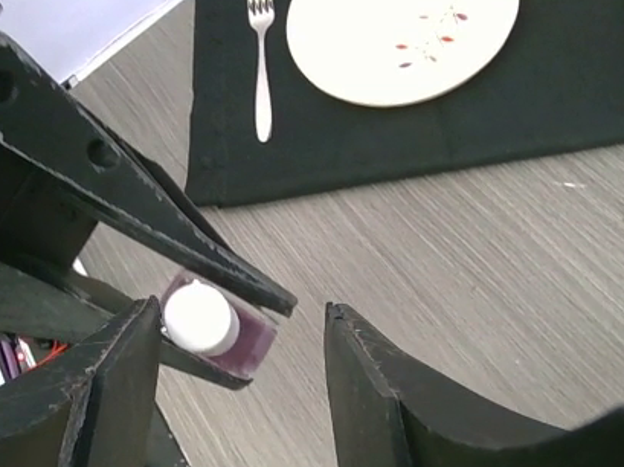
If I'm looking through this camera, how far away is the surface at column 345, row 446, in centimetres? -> 11.4 centimetres
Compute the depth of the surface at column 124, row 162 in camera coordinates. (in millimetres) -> 158 millimetres
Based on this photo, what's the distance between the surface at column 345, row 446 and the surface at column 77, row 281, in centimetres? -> 10.5 centimetres
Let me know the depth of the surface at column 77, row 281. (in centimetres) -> 17.8 centimetres
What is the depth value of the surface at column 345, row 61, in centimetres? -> 55.8 centimetres
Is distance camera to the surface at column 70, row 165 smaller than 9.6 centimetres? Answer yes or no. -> No
